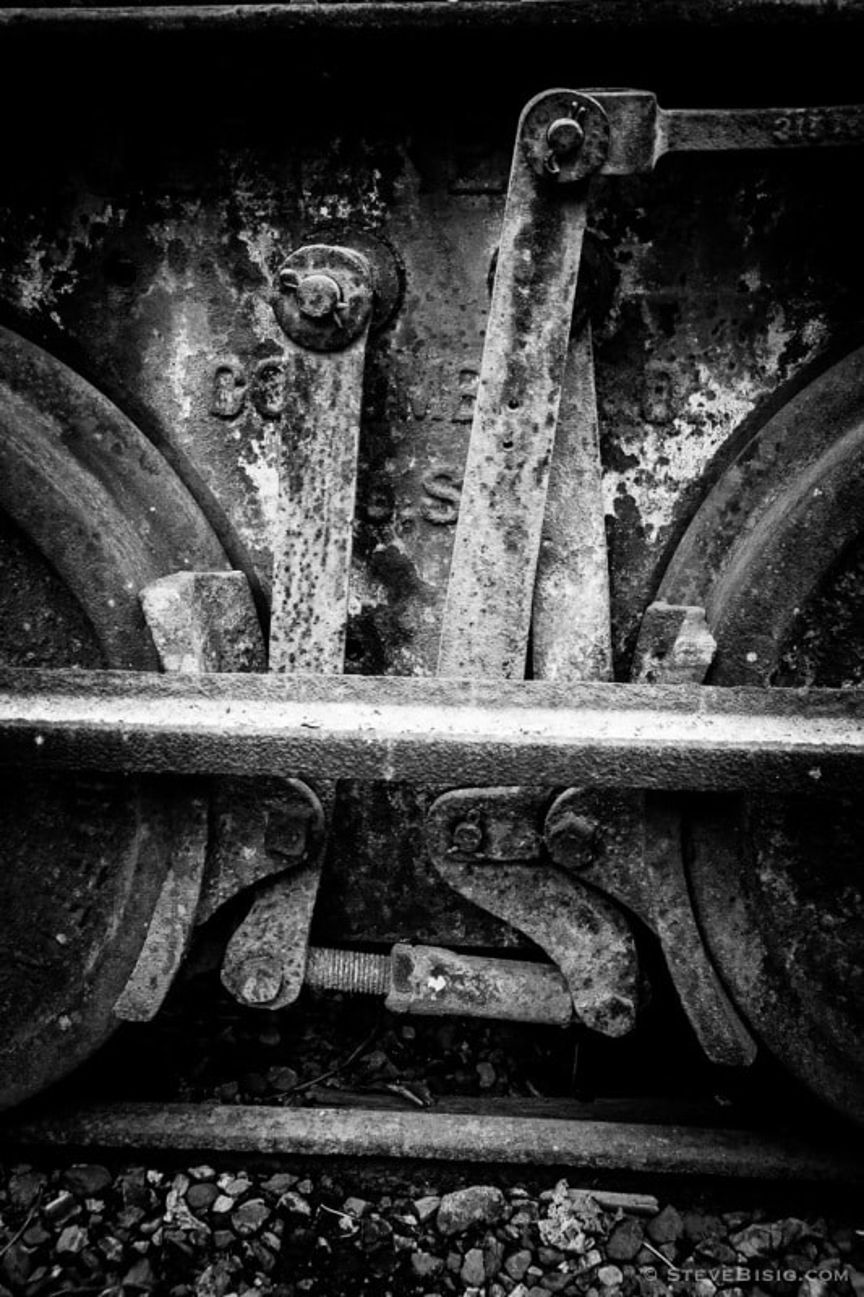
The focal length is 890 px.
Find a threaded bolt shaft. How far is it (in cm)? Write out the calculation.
Pixel: (349, 971)
Edges: (307, 965), (389, 976)
Apparent size = sqrt((389 - 307)^2 + (976 - 965)^2) = 83 px
Real size: about 9.9 cm
Distance from the camera = focal length * real size / apparent size = 890 * 9.9 / 83 = 106.2 cm
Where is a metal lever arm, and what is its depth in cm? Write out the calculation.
Pixel: (307, 569)
Edges: (274, 1004), (333, 252)
Apparent size = sqrt((333 - 274)^2 + (1004 - 252)^2) = 754 px
Real size: about 81.2 cm
Distance from the camera = focal length * real size / apparent size = 890 * 81.2 / 754 = 95.8 cm
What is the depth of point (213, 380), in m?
1.050
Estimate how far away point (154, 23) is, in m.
0.916
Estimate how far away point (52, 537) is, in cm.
99.4
